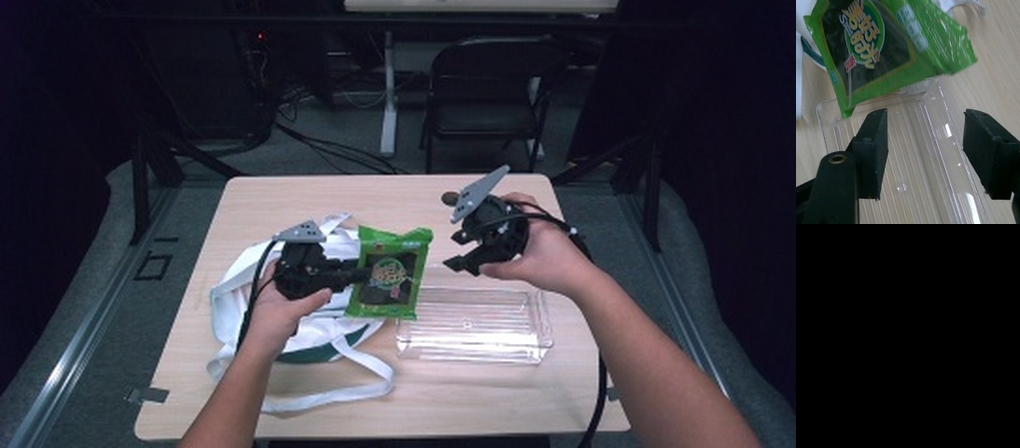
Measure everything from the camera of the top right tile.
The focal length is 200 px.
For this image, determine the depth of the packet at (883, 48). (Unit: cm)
14.7
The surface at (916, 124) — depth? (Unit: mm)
328
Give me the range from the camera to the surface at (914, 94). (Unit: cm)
34.1
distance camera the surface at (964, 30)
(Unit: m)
0.115
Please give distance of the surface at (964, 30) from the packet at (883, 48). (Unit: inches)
2.3
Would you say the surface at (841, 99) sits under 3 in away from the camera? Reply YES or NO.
NO
